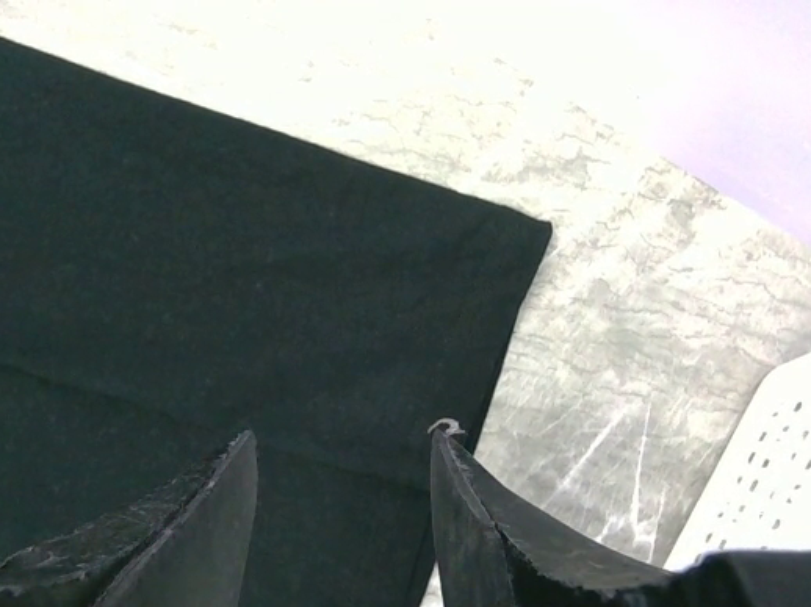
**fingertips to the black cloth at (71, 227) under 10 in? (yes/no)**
Yes

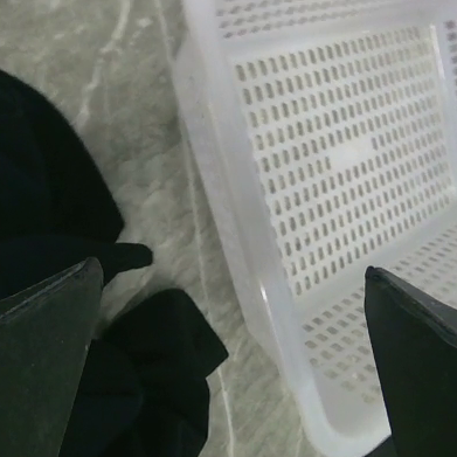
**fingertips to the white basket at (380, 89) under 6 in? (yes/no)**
No

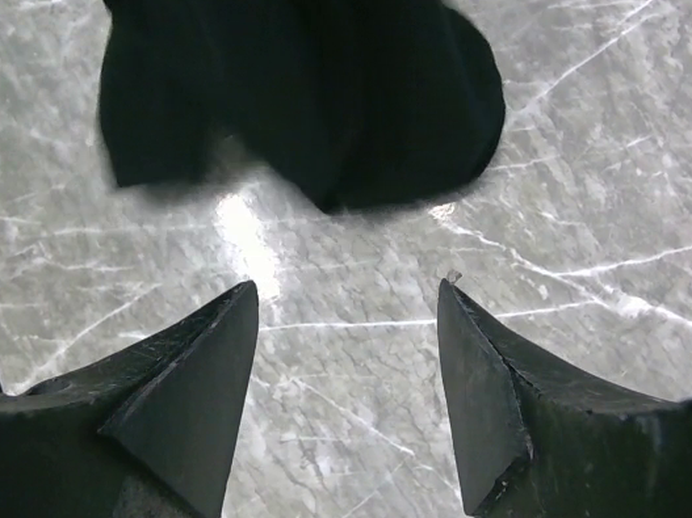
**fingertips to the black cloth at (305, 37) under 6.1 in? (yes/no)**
No

